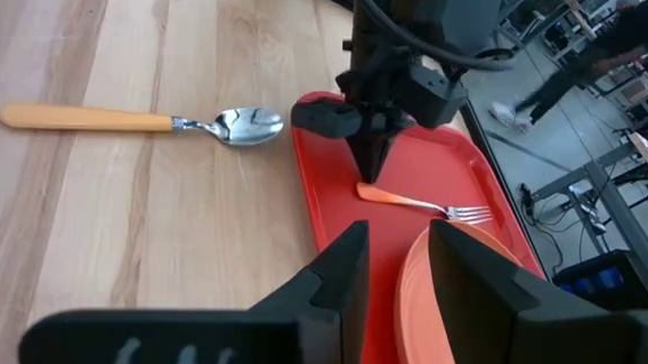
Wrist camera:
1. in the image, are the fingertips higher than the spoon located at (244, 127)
No
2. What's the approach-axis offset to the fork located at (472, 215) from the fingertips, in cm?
35.0 cm
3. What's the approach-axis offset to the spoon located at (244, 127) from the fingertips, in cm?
21.9 cm
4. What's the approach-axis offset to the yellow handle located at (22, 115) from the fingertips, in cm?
12.7 cm
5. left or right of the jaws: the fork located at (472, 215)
Right
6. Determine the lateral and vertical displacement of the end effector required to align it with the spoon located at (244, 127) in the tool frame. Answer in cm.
Left: 11.2 cm and down: 2.4 cm
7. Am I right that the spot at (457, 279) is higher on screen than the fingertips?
No
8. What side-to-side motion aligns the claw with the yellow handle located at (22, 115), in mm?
Left: 218 mm
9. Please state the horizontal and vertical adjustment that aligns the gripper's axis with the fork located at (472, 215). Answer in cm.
Right: 13.8 cm and down: 17.8 cm
